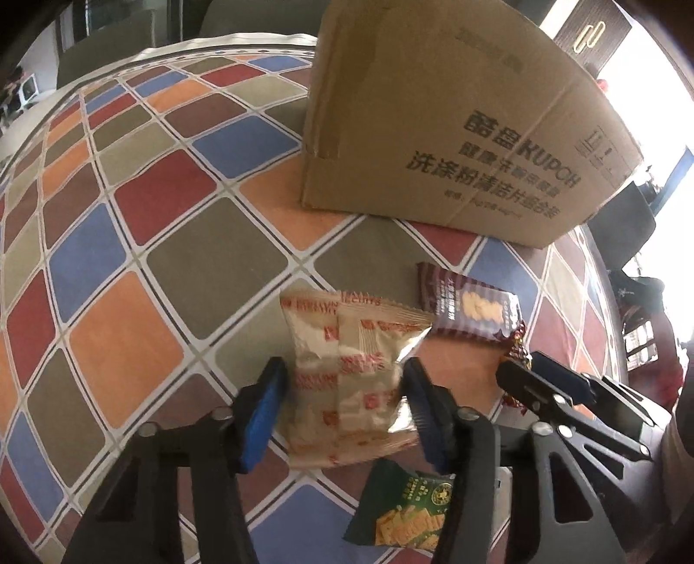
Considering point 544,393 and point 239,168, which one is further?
point 239,168

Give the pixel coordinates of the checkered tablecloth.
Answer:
[109, 260]

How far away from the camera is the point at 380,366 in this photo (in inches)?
3.79

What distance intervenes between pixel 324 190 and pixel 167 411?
14.5 cm

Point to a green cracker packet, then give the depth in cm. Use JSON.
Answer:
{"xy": [404, 512], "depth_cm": 9.8}

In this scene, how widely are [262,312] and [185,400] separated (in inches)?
2.40

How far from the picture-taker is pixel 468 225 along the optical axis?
0.17 m

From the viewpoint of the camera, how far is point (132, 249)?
0.12m

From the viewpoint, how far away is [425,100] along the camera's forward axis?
0.09 m

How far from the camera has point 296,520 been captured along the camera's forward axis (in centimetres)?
9.6

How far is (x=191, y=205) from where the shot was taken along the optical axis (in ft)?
0.47

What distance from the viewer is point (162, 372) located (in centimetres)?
10.8

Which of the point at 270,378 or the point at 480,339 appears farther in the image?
the point at 480,339

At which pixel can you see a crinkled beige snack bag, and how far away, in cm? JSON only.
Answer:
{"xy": [351, 373], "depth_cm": 9.5}

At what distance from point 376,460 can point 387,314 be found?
3.07 inches

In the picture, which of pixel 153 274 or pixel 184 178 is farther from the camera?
pixel 184 178

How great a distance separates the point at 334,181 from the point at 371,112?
4.8 centimetres

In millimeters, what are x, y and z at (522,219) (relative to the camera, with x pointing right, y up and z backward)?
(134, 57, -162)

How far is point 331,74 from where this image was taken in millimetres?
75

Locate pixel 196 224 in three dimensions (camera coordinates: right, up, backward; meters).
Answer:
(-0.090, 0.043, -0.141)
